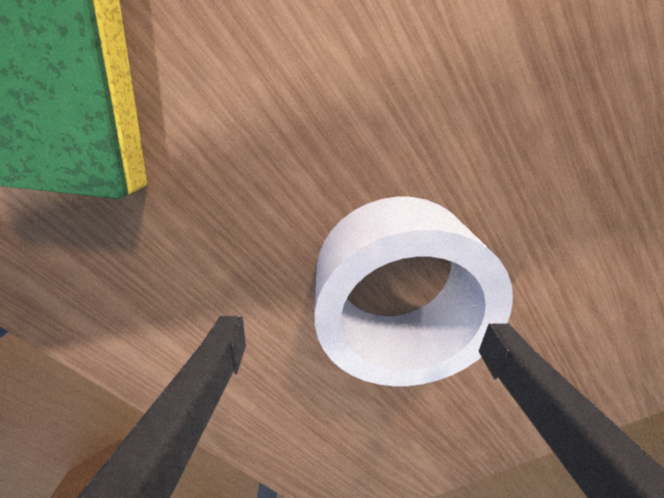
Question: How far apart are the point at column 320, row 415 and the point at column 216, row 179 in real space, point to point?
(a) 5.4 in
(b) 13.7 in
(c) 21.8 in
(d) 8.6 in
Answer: d

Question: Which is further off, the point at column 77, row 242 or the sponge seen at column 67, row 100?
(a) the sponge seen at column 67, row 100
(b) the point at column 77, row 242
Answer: b

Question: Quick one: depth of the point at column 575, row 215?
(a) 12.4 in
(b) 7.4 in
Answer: b

